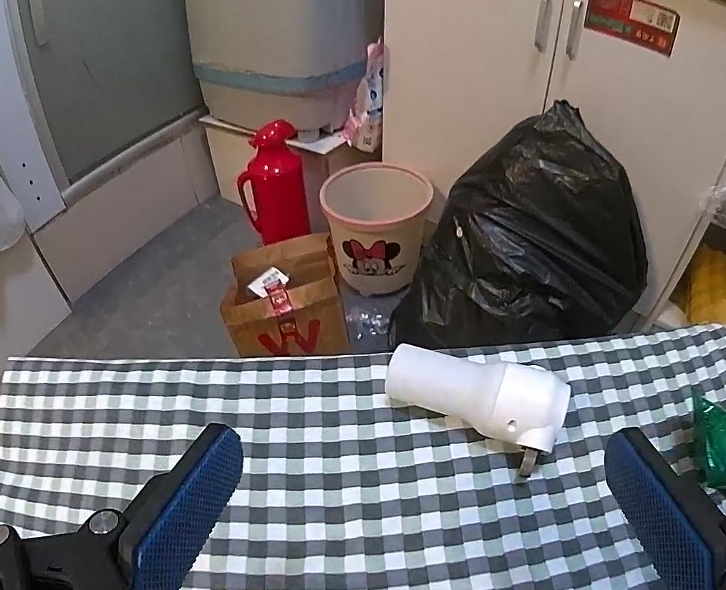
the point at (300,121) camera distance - 93.8 cm.
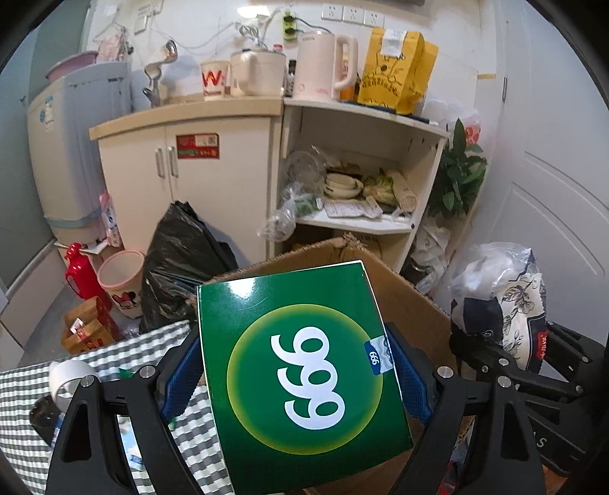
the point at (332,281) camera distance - 9.8 cm.
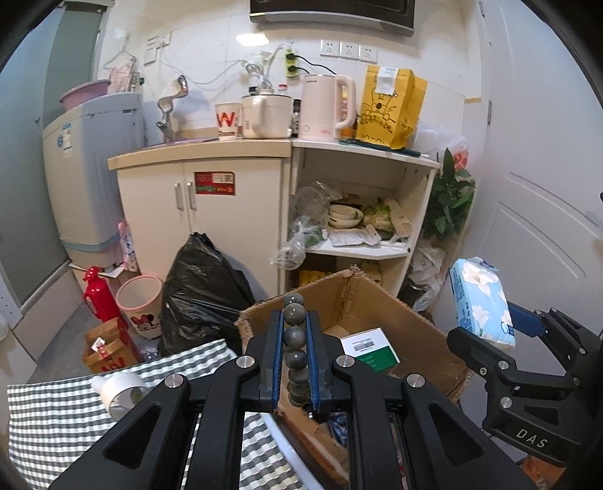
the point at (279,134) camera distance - 65.9 cm.
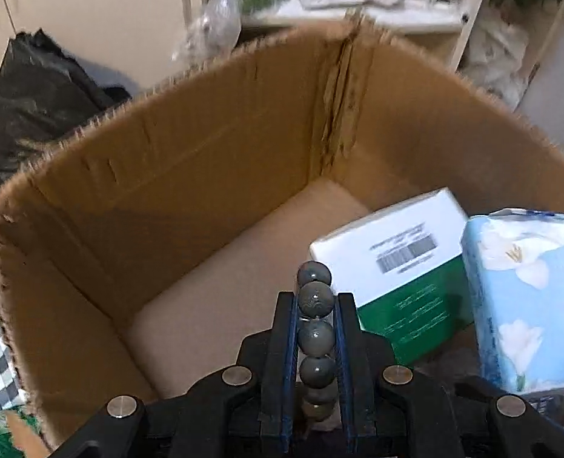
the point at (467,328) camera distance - 18.3 cm.
